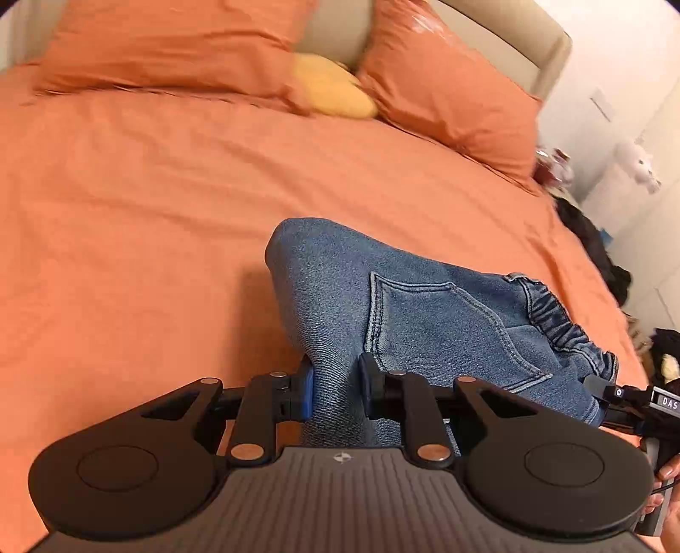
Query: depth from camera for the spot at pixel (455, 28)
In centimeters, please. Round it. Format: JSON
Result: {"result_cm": 72}
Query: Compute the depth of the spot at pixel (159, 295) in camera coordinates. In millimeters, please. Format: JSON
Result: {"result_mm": 261}
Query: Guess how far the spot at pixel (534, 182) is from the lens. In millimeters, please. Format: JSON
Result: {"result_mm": 973}
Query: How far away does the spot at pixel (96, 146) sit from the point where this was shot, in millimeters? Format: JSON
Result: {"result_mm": 329}
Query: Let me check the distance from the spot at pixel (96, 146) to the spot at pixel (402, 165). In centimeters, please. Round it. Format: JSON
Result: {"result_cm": 55}
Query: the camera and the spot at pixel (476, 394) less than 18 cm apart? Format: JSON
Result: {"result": true}
